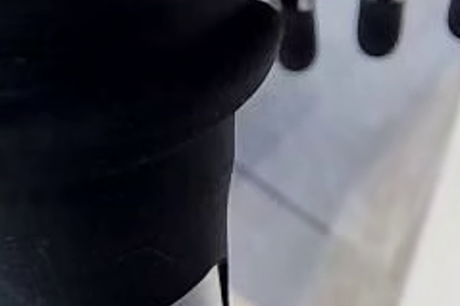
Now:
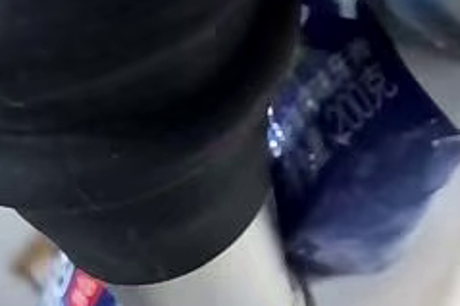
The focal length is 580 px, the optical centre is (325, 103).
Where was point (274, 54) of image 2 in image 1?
on the gripper
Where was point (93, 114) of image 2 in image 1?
on the gripper
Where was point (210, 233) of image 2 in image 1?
on the gripper
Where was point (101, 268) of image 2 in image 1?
on the gripper
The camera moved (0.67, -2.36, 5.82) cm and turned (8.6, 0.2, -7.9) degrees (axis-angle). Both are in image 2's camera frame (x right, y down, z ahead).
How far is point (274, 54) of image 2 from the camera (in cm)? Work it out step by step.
Same point in image 1: it moves with the camera, so can't triangulate
Depth by eye ≈ 7.2 cm
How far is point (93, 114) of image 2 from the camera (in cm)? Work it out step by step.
Same point in image 1: it moves with the camera, so can't triangulate
Depth by eye ≈ 6.1 cm
